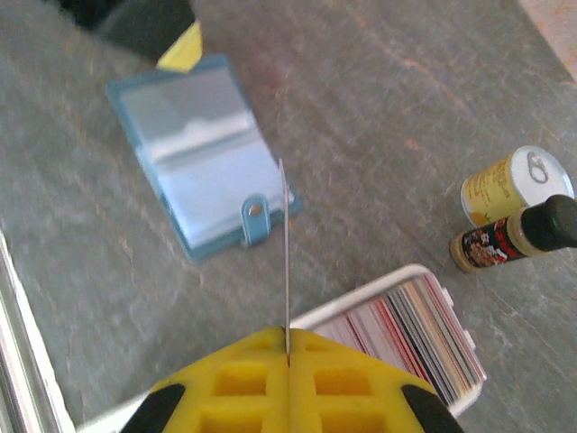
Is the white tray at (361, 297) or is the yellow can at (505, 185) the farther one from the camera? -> The yellow can is deeper.
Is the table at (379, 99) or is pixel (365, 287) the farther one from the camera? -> The table at (379, 99) is deeper.
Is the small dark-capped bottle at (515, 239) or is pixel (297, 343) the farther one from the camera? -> The small dark-capped bottle at (515, 239) is deeper.
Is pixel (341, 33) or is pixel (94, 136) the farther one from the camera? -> Pixel (341, 33) is deeper.
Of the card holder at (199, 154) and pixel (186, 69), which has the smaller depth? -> Pixel (186, 69), it seems.
